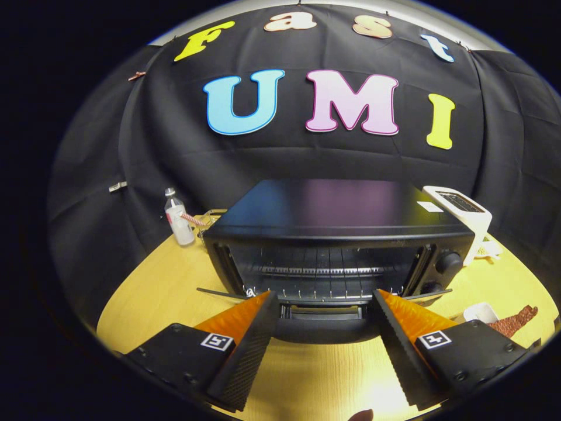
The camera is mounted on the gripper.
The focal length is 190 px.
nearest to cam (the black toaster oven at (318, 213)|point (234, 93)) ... The black toaster oven at (318, 213)
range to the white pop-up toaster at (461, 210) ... 25.1 cm
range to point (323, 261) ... 33.3 cm
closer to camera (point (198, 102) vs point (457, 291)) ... Point (457, 291)
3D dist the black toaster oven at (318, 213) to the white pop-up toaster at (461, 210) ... 30.7 cm
